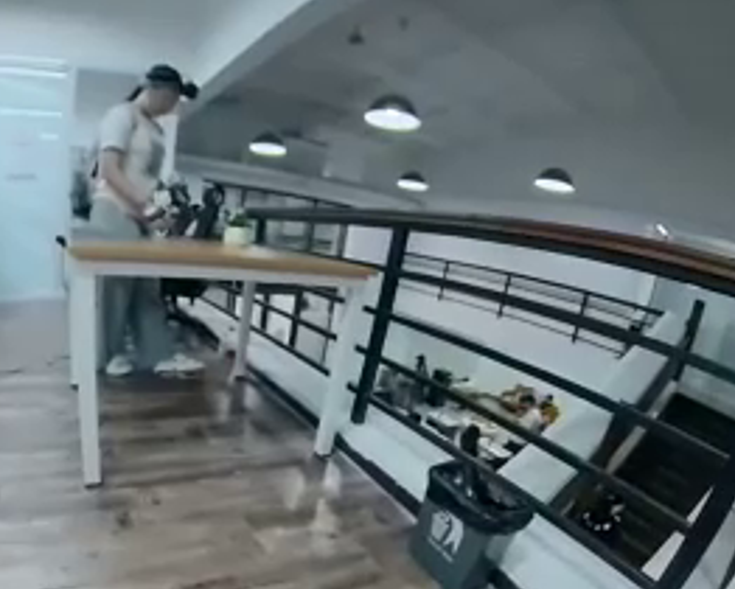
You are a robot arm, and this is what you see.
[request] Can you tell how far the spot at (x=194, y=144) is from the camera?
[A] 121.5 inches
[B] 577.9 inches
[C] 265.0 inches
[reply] C
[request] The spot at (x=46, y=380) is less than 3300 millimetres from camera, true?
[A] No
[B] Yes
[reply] B
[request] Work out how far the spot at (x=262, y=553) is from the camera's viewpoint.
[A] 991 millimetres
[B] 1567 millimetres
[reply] A
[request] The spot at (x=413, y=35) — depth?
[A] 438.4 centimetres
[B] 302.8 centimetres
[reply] A
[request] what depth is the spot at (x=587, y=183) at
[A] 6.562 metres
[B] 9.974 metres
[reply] A
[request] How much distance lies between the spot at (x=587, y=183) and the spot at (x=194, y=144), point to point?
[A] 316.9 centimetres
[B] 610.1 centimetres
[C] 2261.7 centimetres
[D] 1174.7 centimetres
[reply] B
